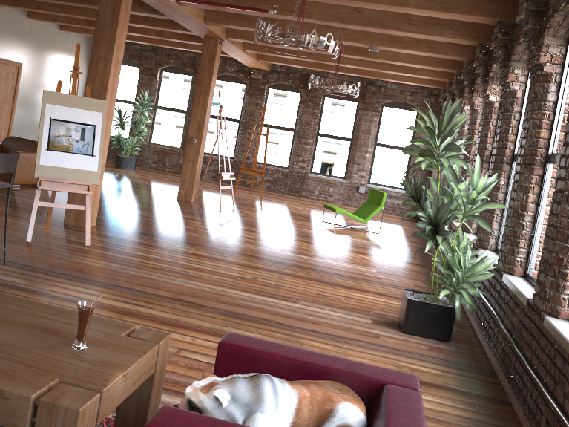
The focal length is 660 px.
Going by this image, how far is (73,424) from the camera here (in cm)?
213

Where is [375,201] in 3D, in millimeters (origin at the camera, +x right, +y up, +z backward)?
(1726, 235, -12678)

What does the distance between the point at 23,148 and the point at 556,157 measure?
8528 mm

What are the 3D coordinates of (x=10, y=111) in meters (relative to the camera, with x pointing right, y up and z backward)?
(-6.06, 2.25, -14.17)

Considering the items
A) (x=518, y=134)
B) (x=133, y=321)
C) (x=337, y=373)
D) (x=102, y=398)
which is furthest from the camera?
(x=518, y=134)

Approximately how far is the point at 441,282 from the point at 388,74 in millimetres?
9175

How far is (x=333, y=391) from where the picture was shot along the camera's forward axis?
2.54m

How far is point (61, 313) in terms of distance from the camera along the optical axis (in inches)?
118

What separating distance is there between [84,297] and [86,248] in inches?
71.0

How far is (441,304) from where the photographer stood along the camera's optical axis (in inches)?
232

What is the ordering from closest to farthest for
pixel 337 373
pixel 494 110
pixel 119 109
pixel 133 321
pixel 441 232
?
1. pixel 337 373
2. pixel 133 321
3. pixel 441 232
4. pixel 494 110
5. pixel 119 109

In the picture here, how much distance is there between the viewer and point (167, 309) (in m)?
5.28

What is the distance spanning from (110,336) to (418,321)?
3585mm

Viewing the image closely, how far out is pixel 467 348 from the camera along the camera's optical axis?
5.77 meters

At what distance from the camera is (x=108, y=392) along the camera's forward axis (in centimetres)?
234

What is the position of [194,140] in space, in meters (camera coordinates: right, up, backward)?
(-1.67, 1.35, -12.07)

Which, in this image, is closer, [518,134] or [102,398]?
[102,398]

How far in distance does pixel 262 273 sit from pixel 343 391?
4.69 metres

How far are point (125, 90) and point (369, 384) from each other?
626 inches

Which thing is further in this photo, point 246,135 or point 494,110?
point 246,135

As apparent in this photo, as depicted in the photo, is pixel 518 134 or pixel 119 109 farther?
pixel 119 109

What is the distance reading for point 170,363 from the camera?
4.16 meters

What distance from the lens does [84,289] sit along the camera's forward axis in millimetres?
5375
